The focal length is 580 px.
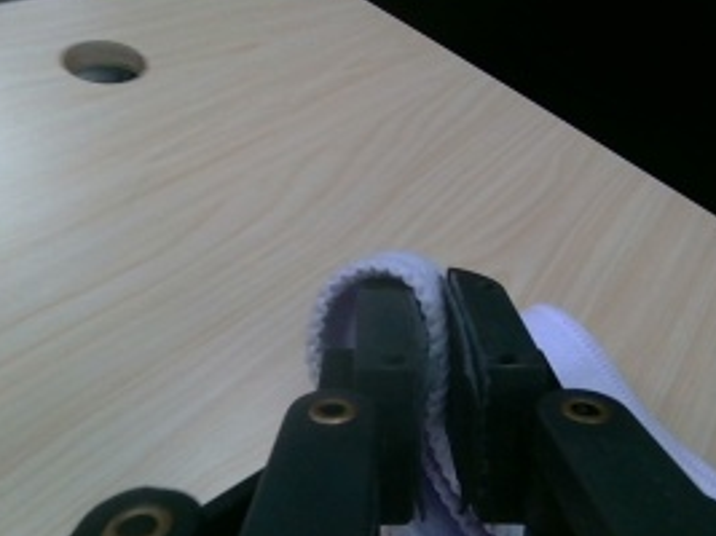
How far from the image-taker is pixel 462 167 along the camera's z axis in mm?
392

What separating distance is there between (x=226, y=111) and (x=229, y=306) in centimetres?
15.4

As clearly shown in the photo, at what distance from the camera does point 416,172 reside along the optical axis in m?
0.375

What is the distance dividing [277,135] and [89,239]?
5.32 inches

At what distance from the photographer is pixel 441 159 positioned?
392 millimetres

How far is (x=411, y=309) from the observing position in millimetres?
98

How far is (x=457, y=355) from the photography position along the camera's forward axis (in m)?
0.092

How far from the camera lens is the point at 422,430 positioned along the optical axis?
0.085m

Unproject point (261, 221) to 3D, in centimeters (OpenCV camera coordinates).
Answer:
(-5.1, -2.5, 31.3)

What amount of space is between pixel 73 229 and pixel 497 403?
259 mm

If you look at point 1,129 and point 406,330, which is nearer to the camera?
point 406,330

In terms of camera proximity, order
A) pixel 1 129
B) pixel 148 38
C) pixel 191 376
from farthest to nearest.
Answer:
pixel 148 38
pixel 1 129
pixel 191 376

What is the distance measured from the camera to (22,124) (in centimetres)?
31.9

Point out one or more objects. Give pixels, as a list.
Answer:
- white towel (577, 349)

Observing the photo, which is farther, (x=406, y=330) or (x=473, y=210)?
(x=473, y=210)

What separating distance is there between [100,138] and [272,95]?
0.117 meters

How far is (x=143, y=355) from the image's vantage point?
24.6cm

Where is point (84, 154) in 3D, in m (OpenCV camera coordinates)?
(-0.147, -0.061, 0.316)
